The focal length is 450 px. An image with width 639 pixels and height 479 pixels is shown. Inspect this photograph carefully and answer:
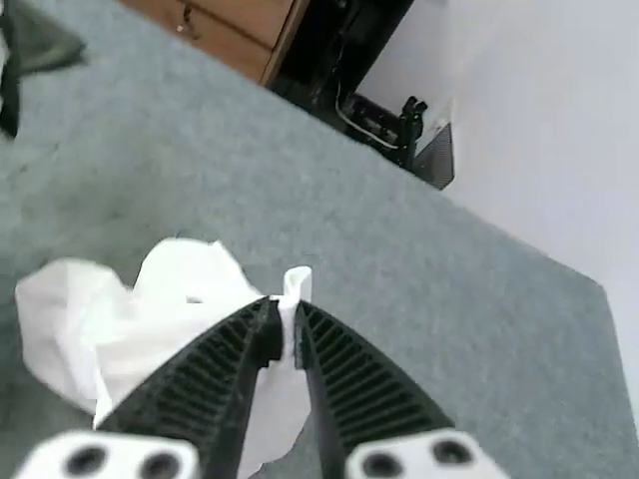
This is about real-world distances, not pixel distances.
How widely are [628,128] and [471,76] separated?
1.970 ft

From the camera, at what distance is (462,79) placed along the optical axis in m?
1.246

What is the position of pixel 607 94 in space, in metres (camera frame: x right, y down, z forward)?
(0.466, -0.221, 0.719)

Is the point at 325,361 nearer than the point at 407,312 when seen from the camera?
Yes

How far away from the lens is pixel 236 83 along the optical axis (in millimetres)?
542

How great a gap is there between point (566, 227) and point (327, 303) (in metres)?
0.474

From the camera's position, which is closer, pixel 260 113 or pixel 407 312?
pixel 407 312

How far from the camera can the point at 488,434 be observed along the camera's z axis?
404mm

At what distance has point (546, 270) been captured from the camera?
55.4 centimetres

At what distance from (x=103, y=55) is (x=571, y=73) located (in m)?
0.767

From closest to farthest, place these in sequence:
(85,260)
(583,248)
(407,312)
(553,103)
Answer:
(85,260) → (407,312) → (583,248) → (553,103)

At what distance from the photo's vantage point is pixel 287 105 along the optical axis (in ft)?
1.814

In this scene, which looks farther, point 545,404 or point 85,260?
point 545,404

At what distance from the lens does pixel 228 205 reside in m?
0.436

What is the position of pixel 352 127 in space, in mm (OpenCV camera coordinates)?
(126, -337, 1437)

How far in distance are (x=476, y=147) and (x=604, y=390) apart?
2.210ft

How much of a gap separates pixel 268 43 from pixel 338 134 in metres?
0.674

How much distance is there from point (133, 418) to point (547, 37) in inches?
42.20

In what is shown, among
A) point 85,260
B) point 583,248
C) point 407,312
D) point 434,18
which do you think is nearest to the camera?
point 85,260

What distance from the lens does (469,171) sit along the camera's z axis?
103.8cm

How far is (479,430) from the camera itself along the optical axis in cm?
40.3

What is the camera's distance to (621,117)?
0.677 m

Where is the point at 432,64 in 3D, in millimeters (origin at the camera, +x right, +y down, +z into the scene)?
(346, -491, 1319)
